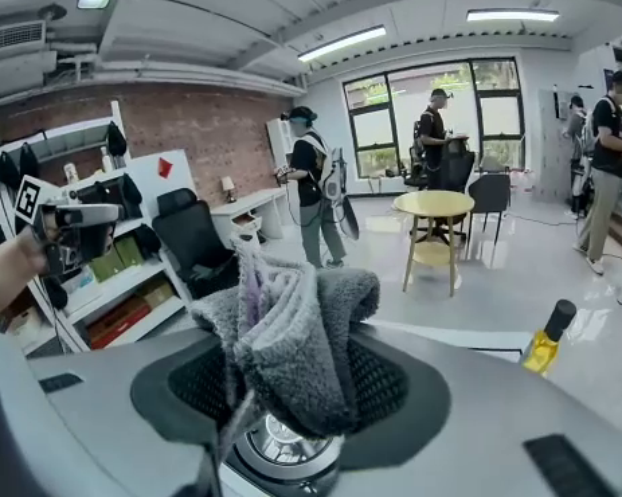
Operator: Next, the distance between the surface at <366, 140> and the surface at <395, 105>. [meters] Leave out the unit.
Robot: 1.00
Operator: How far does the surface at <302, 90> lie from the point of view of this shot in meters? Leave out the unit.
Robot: 3.58
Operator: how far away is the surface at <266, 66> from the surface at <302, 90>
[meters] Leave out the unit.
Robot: 1.06
